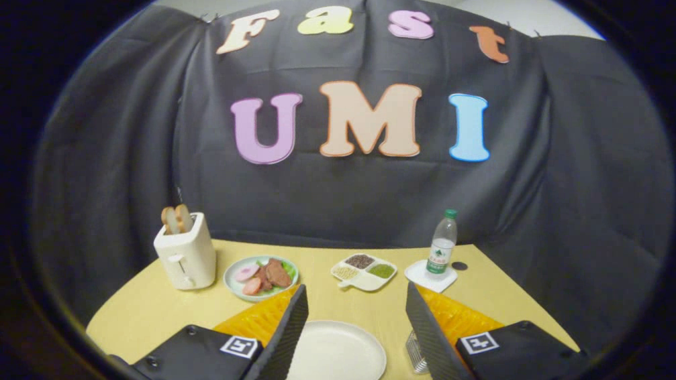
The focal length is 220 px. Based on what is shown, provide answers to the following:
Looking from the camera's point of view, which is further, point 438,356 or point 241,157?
point 241,157

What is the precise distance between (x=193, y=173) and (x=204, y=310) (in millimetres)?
662

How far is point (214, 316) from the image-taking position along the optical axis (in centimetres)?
34.5

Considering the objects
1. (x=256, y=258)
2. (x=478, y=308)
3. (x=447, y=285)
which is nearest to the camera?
(x=478, y=308)

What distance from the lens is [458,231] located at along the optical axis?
2.437 ft

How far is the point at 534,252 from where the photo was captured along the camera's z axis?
61.5cm

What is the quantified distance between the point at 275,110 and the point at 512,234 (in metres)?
1.11

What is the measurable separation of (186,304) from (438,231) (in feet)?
2.25

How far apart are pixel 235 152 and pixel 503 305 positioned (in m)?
1.02

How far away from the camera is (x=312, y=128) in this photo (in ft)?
2.37

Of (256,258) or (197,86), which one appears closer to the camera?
(256,258)

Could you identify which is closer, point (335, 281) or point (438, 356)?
point (438, 356)

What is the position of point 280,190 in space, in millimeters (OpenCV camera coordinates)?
(-209, 0, 776)

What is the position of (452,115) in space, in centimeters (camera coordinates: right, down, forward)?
(39.4, -31.2, 66.1)

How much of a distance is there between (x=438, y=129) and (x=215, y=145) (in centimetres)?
83.4

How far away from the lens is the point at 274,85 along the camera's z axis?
2.275 feet

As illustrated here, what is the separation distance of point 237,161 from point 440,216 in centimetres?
79.4

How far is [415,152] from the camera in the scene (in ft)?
2.31

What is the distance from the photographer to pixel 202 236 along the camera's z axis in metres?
0.50

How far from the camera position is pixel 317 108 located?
0.70 meters

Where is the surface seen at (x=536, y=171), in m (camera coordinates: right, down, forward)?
(0.796, -0.109, 0.623)

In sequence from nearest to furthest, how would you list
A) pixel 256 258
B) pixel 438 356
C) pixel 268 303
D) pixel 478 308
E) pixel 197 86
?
pixel 438 356 → pixel 268 303 → pixel 478 308 → pixel 256 258 → pixel 197 86

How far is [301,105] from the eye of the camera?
2.314 feet
